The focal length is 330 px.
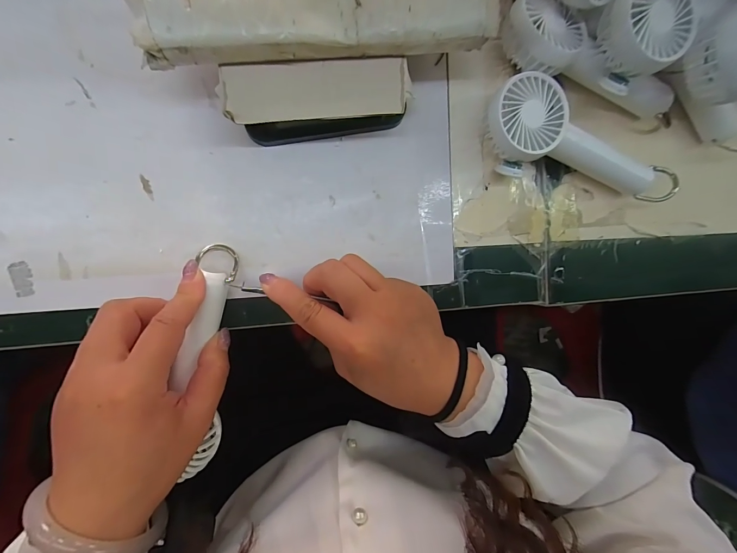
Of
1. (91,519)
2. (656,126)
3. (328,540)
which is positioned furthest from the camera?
(656,126)

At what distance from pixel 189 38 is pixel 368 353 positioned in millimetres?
203

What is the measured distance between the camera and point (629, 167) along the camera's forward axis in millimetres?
247

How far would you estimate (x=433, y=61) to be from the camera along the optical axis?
254 mm

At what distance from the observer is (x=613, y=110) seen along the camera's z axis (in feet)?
0.921

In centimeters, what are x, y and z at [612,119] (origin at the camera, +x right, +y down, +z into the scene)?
(20.8, -13.4, 28.1)

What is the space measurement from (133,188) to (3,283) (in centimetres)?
10.6

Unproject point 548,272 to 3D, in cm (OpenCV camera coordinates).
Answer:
(15.0, -0.3, 27.6)

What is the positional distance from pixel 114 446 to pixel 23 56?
25.8 centimetres

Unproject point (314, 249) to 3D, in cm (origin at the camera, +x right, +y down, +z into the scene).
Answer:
(-4.1, -2.0, 25.0)

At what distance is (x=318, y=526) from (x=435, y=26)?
0.320 m

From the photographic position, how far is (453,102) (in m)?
0.257

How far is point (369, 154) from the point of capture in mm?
252

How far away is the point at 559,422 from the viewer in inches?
9.12

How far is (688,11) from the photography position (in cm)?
21.6

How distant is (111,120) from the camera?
0.228m

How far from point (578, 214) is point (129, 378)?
0.333m

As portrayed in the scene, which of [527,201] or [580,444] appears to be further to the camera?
[527,201]

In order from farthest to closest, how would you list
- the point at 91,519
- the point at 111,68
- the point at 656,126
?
1. the point at 656,126
2. the point at 111,68
3. the point at 91,519

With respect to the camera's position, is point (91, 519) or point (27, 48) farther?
point (27, 48)

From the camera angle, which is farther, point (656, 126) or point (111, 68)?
point (656, 126)

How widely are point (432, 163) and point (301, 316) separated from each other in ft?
0.511

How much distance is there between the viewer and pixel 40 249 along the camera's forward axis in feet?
0.742
